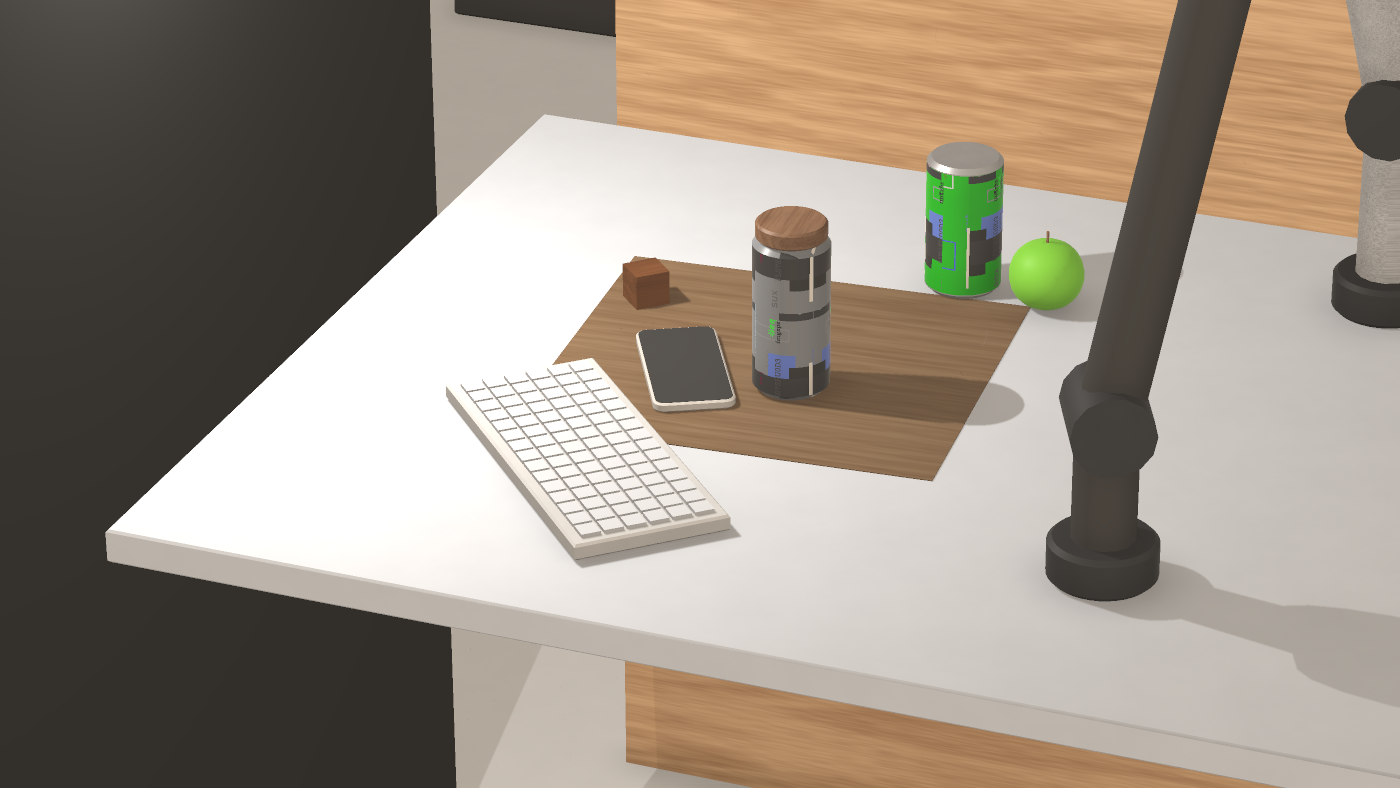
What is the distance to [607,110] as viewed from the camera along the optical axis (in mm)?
6444

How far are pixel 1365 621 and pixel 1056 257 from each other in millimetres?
567

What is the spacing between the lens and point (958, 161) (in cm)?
394.1

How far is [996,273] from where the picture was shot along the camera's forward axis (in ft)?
13.069

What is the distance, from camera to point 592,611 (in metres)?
3.501

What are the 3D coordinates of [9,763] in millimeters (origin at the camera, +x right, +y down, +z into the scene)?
(-566, 303, 3791)

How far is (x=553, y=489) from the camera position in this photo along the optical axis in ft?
11.936

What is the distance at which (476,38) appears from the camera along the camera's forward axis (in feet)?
21.917

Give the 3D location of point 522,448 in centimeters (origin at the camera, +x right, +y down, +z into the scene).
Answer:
(-14.2, 4.4, 370.1)

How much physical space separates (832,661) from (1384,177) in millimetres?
758

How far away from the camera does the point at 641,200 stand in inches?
164.15

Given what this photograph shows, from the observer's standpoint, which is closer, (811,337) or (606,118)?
(811,337)

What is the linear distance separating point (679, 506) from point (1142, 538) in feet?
1.195

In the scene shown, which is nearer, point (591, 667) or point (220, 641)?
point (220, 641)

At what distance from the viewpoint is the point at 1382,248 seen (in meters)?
3.912

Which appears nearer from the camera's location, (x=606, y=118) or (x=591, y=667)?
(x=591, y=667)

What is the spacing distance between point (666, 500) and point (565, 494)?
8.0 centimetres
